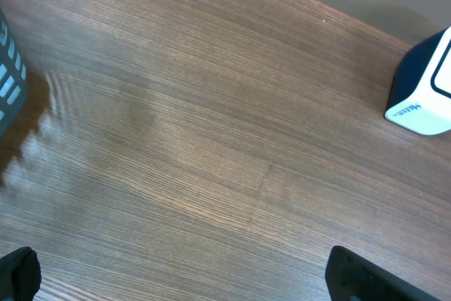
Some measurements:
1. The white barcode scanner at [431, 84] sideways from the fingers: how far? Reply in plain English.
Estimate: 12.7 inches to the right.
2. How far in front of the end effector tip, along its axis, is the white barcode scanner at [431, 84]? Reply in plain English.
12.0 inches ahead.
